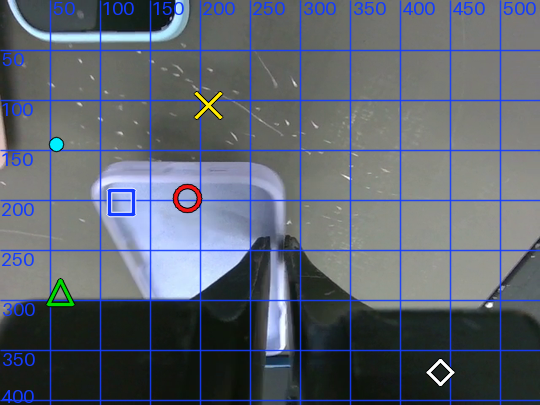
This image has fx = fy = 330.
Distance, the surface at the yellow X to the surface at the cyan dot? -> 8.9 cm
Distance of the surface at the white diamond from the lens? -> 3.0 cm
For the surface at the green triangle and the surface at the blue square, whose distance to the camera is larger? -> The surface at the green triangle
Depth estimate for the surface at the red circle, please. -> 15.2 cm
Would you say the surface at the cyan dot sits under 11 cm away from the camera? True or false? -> False
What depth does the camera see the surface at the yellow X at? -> 16.2 cm
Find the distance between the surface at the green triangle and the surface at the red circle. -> 14.6 cm
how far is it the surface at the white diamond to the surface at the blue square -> 15.4 cm
